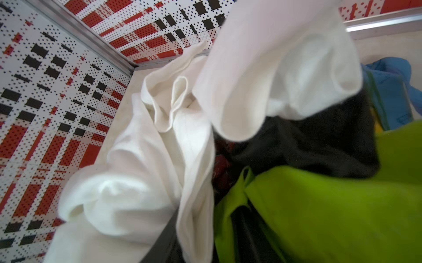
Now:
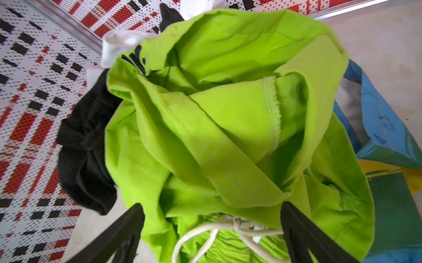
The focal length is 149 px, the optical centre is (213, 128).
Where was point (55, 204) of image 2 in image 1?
[28, 228]
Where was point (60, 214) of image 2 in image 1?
[35, 239]
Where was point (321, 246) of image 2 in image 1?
on the gripper
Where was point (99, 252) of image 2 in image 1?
on the gripper
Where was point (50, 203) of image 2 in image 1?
[21, 228]
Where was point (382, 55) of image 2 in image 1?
out of view
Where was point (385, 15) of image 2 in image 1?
out of view
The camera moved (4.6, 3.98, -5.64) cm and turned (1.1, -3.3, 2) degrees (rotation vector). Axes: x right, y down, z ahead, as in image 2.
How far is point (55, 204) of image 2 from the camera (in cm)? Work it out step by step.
In image 1: (28, 228)
Lens distortion: small, but non-square pixels can throw off triangulation
Depth by eye ≈ 43.3 cm
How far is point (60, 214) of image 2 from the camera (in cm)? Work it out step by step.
In image 1: (35, 239)
Lens distortion: small, but non-square pixels can throw off triangulation
Depth by eye ≈ 44.5 cm
